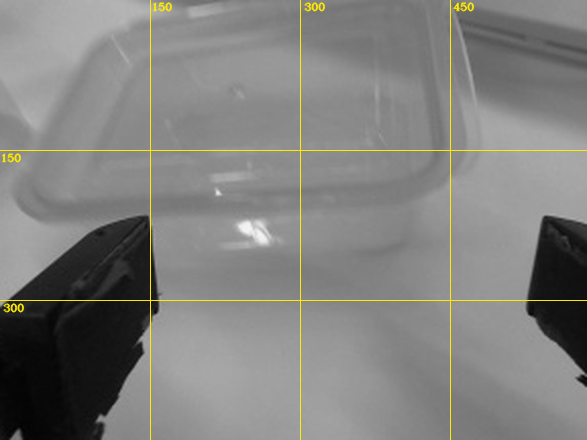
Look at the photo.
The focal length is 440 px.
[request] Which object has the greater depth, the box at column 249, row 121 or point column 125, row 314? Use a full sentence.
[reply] Between point column 125, row 314 and the box at column 249, row 121, the one that lies farther from the camera is the box at column 249, row 121.
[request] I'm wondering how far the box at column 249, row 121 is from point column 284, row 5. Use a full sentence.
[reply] The estimated distance from the box at column 249, row 121 to point column 284, row 5 is 5.8 centimetres.
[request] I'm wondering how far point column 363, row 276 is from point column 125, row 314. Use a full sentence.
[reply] The actual distance between point column 125, row 314 and point column 363, row 276 is close to 10.5 centimetres.
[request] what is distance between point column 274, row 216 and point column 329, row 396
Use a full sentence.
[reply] As the crow flies, point column 274, row 216 to point column 329, row 396 is 7.7 centimetres.
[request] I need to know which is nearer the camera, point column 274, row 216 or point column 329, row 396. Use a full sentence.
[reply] Of point column 329, row 396 and point column 274, row 216, the one nearer the lens is point column 329, row 396.
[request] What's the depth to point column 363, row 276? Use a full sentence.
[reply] Point column 363, row 276 lies at roughly 16.8 centimetres from the camera.
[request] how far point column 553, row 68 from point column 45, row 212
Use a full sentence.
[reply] The 3D distance between point column 553, row 68 and point column 45, row 212 comes to 22.2 centimetres.
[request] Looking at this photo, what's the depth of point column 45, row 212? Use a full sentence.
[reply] From the viewpoint of this photo, point column 45, row 212 is 15.0 centimetres away.
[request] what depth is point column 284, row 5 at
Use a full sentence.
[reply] From the lens, point column 284, row 5 is about 18.7 centimetres away.
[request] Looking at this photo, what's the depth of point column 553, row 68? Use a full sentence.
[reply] The z-distance from the camera to point column 553, row 68 is 20.1 centimetres.
